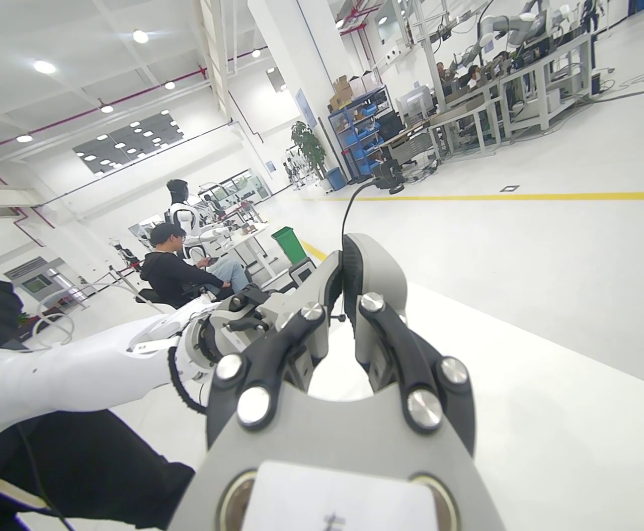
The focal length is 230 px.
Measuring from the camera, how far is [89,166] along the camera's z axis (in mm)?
4808

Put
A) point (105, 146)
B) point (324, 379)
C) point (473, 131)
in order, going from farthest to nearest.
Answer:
point (105, 146), point (473, 131), point (324, 379)

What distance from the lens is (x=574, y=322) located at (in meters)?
0.98

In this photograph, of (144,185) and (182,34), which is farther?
(144,185)

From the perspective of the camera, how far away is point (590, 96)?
9.653ft

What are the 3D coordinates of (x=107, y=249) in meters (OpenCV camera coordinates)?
(-5.149, 0.018, 4.947)

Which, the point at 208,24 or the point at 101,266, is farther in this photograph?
the point at 101,266

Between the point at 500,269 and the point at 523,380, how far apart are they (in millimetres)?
1311

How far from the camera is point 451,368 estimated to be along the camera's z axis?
0.07 m

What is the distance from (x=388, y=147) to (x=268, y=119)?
12.657ft

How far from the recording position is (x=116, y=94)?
182.28 inches

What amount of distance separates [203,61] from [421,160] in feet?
18.27

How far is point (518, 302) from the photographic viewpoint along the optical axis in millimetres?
1174

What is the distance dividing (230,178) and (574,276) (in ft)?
21.18

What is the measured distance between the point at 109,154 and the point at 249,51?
3.92 metres

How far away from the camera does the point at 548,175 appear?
6.649ft

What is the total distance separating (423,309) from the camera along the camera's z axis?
0.51 m

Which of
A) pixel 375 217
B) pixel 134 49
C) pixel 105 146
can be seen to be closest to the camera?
pixel 375 217

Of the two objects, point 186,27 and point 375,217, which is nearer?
point 375,217

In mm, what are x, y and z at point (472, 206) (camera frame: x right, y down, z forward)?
(1269, -402, 2169)

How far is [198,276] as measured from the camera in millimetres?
1910

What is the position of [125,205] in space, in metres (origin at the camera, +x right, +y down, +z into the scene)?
(-4.816, -0.945, 5.003)

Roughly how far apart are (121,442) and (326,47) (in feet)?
18.45
